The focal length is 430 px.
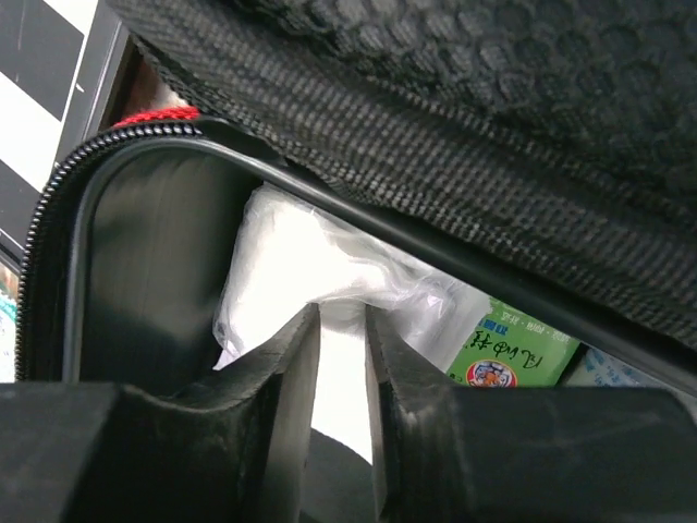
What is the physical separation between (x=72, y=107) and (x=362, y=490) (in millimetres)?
198

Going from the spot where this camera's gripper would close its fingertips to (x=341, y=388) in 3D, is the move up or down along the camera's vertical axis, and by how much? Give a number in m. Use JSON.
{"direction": "down", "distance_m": 0.024}

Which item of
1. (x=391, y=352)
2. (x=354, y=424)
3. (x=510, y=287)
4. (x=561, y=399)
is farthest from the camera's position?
(x=354, y=424)

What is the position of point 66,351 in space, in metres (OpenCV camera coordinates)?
(-0.069, 0.022, 0.102)

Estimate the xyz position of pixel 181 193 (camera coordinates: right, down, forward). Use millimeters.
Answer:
(-44, -16, 107)

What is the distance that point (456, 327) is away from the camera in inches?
4.62

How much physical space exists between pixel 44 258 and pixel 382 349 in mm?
74

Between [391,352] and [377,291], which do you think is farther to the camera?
[377,291]

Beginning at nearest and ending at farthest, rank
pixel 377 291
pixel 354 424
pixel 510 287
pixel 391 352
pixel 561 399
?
pixel 561 399 → pixel 510 287 → pixel 391 352 → pixel 377 291 → pixel 354 424

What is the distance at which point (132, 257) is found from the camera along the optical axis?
104mm

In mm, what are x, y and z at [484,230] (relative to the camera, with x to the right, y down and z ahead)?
(13, -3, 44)

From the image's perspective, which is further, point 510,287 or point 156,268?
point 156,268

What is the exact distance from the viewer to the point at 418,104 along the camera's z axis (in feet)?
0.142

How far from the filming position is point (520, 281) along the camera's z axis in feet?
0.199

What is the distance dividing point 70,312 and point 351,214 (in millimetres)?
74

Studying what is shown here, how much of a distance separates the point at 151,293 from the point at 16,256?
12.7 cm

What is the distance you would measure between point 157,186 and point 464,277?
0.238ft

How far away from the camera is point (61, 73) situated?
14.9cm

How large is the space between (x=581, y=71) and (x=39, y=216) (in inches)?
3.56

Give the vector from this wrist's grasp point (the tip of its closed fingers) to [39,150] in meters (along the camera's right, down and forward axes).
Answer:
(-0.119, -0.061, 0.017)

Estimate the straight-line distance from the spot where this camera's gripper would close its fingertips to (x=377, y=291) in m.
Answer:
0.029

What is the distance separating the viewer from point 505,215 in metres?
0.043

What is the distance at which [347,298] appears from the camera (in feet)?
0.417

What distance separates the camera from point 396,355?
0.314 ft

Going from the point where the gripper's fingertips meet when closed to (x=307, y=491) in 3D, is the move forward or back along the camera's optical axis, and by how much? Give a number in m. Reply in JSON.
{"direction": "forward", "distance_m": 0.060}

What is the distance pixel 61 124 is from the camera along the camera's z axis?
158 millimetres
